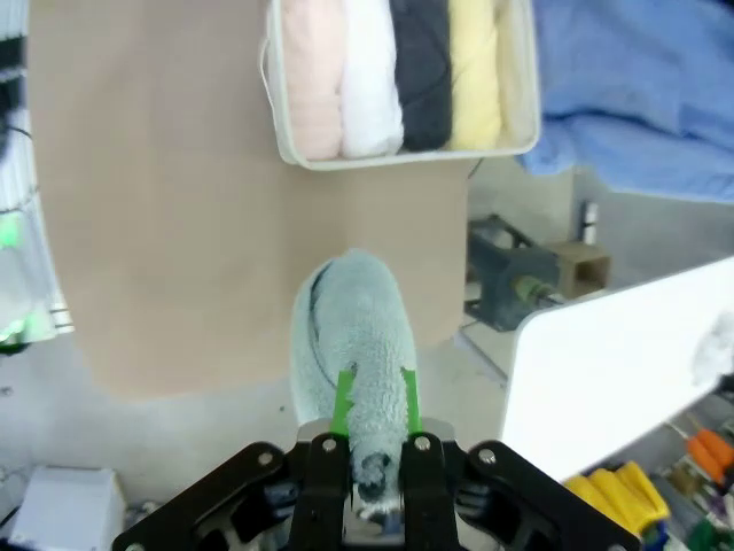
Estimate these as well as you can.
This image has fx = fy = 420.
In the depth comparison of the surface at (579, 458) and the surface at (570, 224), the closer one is the surface at (579, 458).
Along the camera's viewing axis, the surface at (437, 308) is 66 cm out.
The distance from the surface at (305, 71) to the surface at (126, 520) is 224 cm.
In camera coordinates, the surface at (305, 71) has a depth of 39 cm.
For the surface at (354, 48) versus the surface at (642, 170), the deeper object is the surface at (642, 170).
